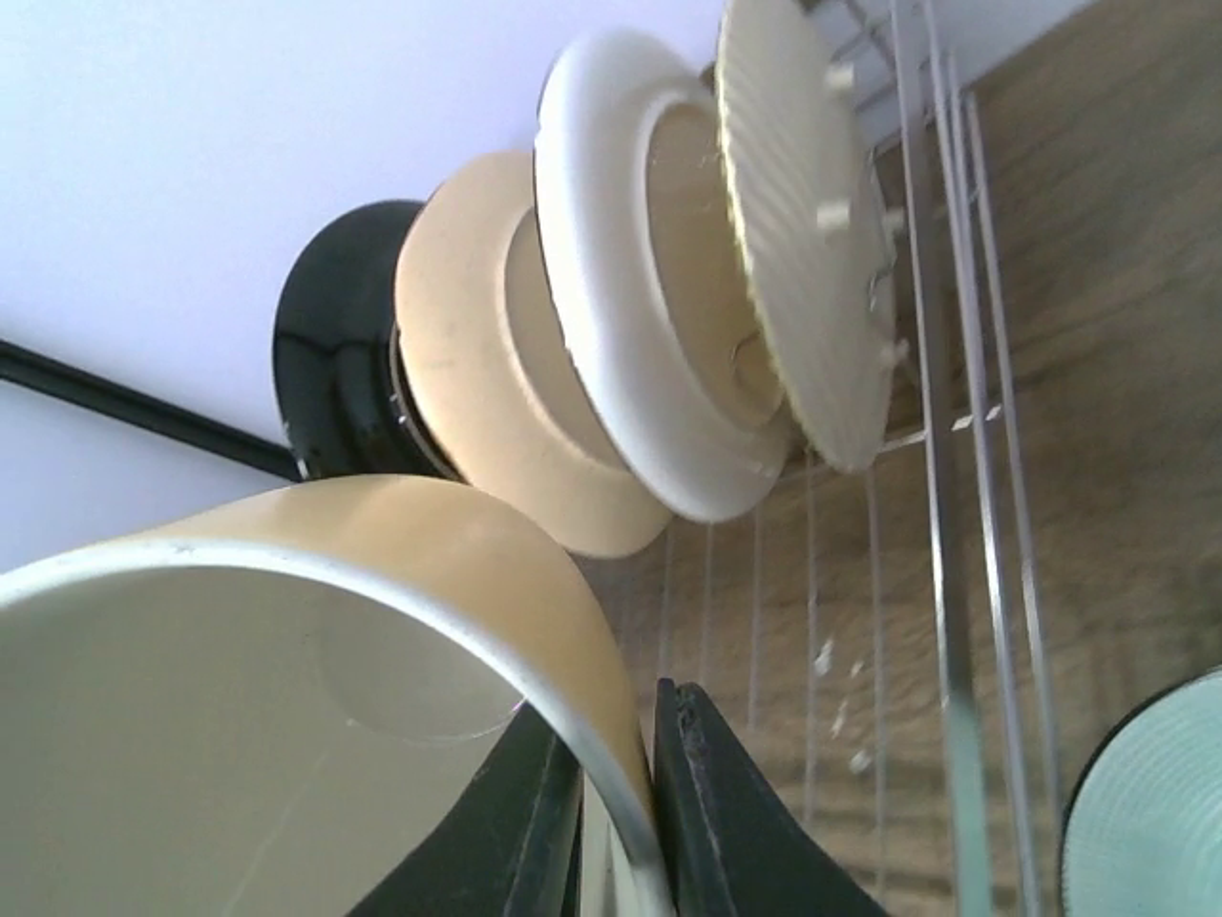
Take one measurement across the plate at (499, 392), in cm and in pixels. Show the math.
Physical span ≈ 16.7 cm
Opposite edges: (438, 190), (580, 553)
Span in the image = √((580 − 438)² + (553 − 190)²) = 390 px
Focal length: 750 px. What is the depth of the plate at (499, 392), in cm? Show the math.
Distance = focal length × physical span ÷ span in the image = 750 × 16.7 ÷ 390 = 32.1 cm
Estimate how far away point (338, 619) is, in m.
0.140
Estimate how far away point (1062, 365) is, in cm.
28.9
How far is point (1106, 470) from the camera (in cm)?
26.2
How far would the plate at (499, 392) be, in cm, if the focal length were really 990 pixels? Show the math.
Distance = focal length × physical span ÷ span in the image = 990 × 16.7 ÷ 390 = 42.4 cm
